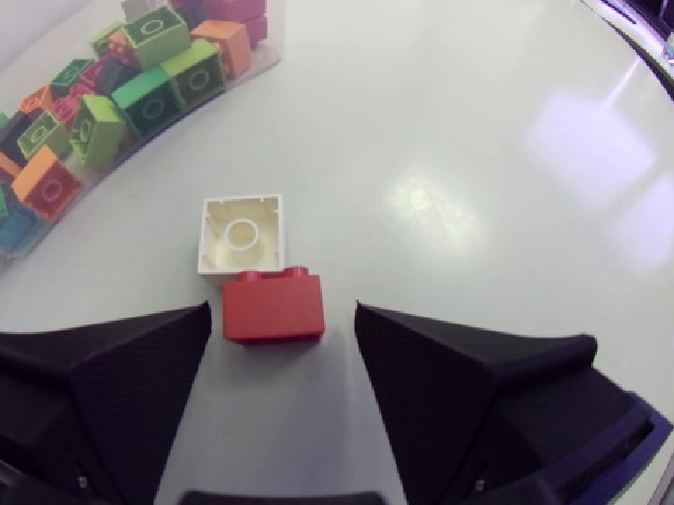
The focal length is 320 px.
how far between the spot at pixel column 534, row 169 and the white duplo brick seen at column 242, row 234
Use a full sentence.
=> Measured point to point, the spot at pixel column 534, row 169 and the white duplo brick seen at column 242, row 234 are 17.5 cm apart.
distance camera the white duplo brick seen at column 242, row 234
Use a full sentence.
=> The range from the camera to the white duplo brick seen at column 242, row 234 is 11.6 cm.
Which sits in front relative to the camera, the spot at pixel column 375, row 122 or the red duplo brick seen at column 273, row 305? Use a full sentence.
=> Comparing the spot at pixel column 375, row 122 with the red duplo brick seen at column 273, row 305, the nearer to the camera is the red duplo brick seen at column 273, row 305.
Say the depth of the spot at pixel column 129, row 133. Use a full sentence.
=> Relative to the camera, the spot at pixel column 129, row 133 sits at a depth of 13.7 cm.
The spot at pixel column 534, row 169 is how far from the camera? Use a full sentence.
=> Judging by eye, the spot at pixel column 534, row 169 is 16.8 cm from the camera.
